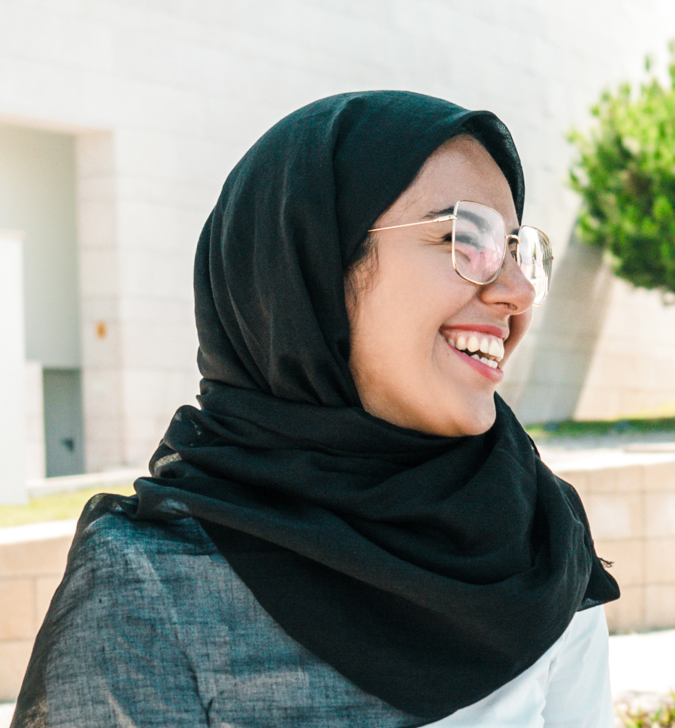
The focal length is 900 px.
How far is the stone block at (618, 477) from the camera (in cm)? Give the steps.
Endpoints: (584, 479), (644, 476)
Physical size ~ 36.4 cm
Size in the image = sqrt((644 - 584)**2 + (479 - 476)**2) = 60 px
Distance from the camera = focal length * physical size / size in the image = 900 * 36.4 / 60 = 546.0 cm
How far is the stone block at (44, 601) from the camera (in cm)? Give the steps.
Endpoints: (62, 575), (37, 630)
Physical size ~ 27.5 cm
Size in the image = sqrt((62 - 37)**2 + (630 - 575)**2) = 60 px
Distance from the camera = focal length * physical size / size in the image = 900 * 27.5 / 60 = 412.5 cm
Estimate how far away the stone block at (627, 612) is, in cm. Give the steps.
Endpoints: (624, 586), (624, 633)
Physical size ~ 28.6 cm
Size in the image = 633 - 586 = 47 px
Distance from the camera = focal length * physical size / size in the image = 900 * 28.6 / 47 = 547.7 cm
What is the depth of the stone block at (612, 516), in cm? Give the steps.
Endpoints: (587, 516), (643, 516)
Physical size ~ 33.7 cm
Size in the image = 643 - 587 = 56 px
Distance from the camera = focal length * physical size / size in the image = 900 * 33.7 / 56 = 541.6 cm
